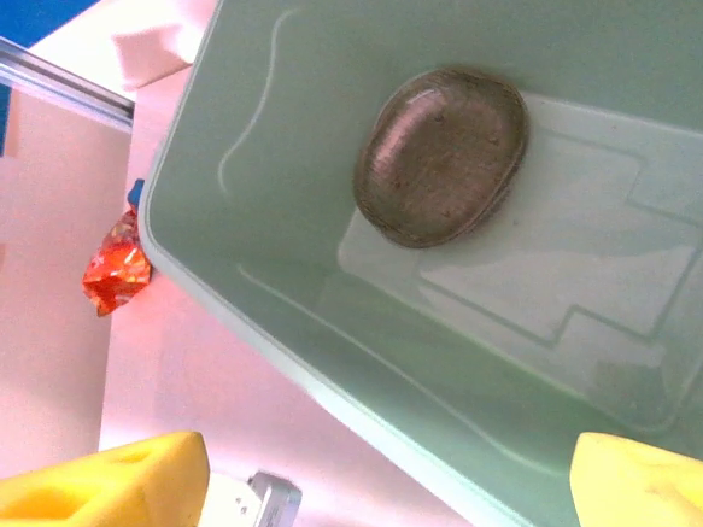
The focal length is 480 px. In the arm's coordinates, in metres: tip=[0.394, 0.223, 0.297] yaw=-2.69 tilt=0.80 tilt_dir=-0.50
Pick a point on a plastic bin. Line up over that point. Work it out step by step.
Plastic bin: at (607, 308)
Where the gripper would land: (593, 391)
Error right in the picture ~ 0.013 m
Error up in the picture ~ 0.058 m
Picture right, in the arm's axes = (cos(yaw), sin(yaw)) = (cos(-2.69), sin(-2.69)) = (-0.900, -0.436)
Picture up, in the arm's axes = (-sin(yaw), cos(yaw)) = (0.436, -0.900)
Move = error right * picture right + error up * picture up = 0.013 * (-0.900, -0.436) + 0.058 * (0.436, -0.900) = (0.014, -0.058) m
New position = tip + move = (0.394, 0.223) + (0.014, -0.058) = (0.408, 0.165) m
Distance to move = sqrt(0.014**2 + (-0.058)**2) = 0.060 m
Lined up to begin with (within 0.02 m)? 0.060 >= 0.02, so no
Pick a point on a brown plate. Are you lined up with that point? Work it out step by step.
Brown plate: at (440, 157)
Where the gripper would land: (593, 391)
Error right in the picture ~ -0.107 m
Error up in the picture ~ 0.191 m
Picture right, in the arm's axes = (cos(yaw), sin(yaw)) = (cos(-2.69), sin(-2.69)) = (-0.900, -0.436)
Picture up, in the arm's axes = (-sin(yaw), cos(yaw)) = (0.436, -0.900)
Move = error right * picture right + error up * picture up = -0.107 * (-0.900, -0.436) + 0.191 * (0.436, -0.900) = (0.180, -0.125) m
New position = tip + move = (0.394, 0.223) + (0.180, -0.125) = (0.574, 0.098) m
Distance to move = sqrt(0.180**2 + (-0.125)**2) = 0.219 m
Lined up (within 0.02 m)? 0.219 >= 0.02, so no
